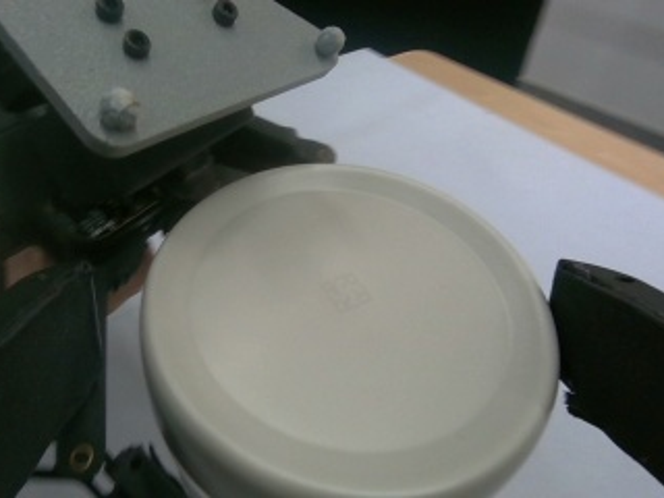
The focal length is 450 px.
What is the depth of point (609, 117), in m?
1.61
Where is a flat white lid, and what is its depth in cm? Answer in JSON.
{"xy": [347, 320], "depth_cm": 7.7}
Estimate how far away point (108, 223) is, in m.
0.11
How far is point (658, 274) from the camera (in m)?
0.30
